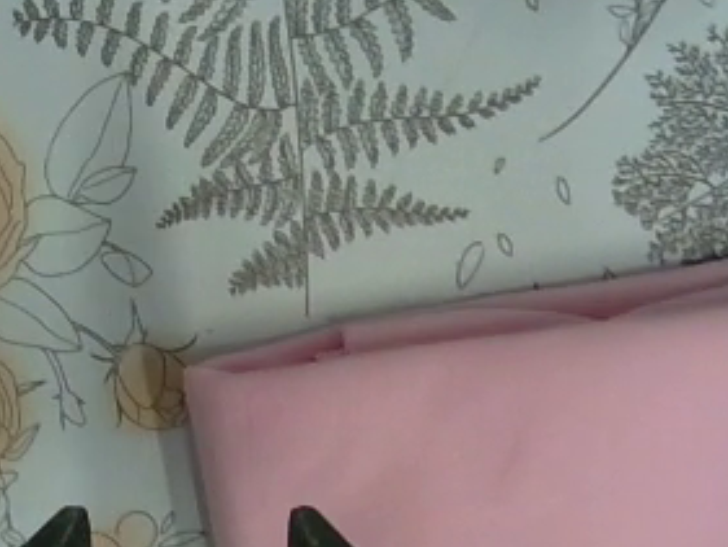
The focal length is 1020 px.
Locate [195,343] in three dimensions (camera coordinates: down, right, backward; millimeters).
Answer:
(14, -34, -201)

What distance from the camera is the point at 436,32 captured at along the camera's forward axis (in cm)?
20.3

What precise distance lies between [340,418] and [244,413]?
18mm

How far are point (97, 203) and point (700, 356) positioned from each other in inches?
4.65

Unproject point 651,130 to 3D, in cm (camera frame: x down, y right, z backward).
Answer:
(-2.7, 5.6, -21.8)

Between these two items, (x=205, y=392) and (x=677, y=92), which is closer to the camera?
(x=205, y=392)

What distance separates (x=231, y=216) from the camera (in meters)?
0.198

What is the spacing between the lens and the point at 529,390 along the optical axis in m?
0.199

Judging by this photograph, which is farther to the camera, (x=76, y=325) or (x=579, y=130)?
(x=579, y=130)

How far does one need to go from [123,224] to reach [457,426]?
74 millimetres

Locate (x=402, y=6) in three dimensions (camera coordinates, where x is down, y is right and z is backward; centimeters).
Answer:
(-4.9, 0.6, -20.0)

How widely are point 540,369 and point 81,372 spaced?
0.088 m

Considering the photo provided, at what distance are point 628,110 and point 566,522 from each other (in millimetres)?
82

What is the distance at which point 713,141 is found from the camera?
0.222 meters

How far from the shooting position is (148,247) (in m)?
0.195

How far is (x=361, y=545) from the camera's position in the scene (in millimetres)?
196

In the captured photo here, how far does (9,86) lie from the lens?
0.183m

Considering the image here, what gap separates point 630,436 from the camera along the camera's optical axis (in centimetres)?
20.4

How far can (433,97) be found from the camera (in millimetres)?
205
